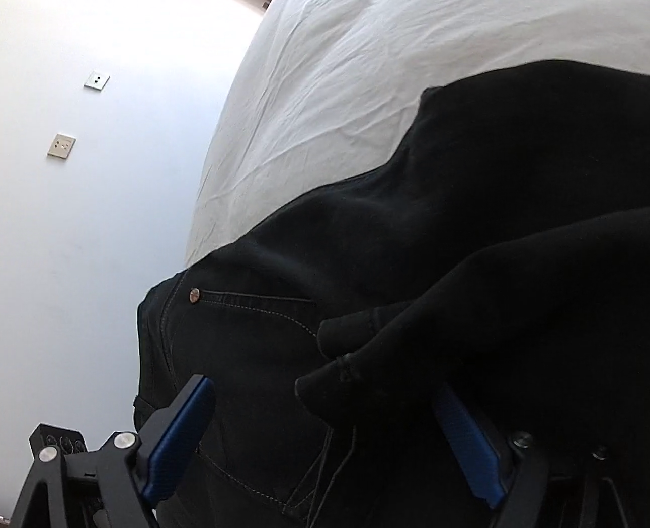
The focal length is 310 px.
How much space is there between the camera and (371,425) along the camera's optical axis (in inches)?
4.29

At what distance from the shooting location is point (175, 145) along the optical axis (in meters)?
1.043

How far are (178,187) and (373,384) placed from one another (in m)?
1.146

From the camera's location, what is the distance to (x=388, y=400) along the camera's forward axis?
4.00 inches

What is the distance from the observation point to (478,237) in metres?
0.116

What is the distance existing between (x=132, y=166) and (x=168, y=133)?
0.217m

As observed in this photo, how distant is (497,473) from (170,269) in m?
1.092

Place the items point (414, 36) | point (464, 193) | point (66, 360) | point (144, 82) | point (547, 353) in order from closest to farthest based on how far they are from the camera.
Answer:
point (547, 353) < point (464, 193) < point (414, 36) < point (66, 360) < point (144, 82)

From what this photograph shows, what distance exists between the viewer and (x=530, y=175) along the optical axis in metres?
0.103

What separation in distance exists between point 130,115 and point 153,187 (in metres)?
0.331

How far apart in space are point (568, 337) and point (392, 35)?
22.1cm

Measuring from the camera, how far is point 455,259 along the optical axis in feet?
0.400

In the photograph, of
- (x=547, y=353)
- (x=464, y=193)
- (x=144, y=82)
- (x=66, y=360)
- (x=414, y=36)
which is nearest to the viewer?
(x=547, y=353)

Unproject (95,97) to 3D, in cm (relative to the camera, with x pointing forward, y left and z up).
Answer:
(80.1, 86.9, 66.3)

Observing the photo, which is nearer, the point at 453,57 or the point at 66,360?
the point at 453,57

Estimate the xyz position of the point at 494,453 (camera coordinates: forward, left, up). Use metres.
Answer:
(0.062, -0.046, -0.050)

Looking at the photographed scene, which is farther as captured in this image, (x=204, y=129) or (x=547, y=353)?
(x=204, y=129)

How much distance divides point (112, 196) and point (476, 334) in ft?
3.665

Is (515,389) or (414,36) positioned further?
(414,36)

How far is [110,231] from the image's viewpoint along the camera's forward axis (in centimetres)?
83.6

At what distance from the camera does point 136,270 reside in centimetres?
88.6

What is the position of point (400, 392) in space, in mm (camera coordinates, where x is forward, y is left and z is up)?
(99, -27, -45)

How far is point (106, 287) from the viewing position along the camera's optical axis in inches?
31.62
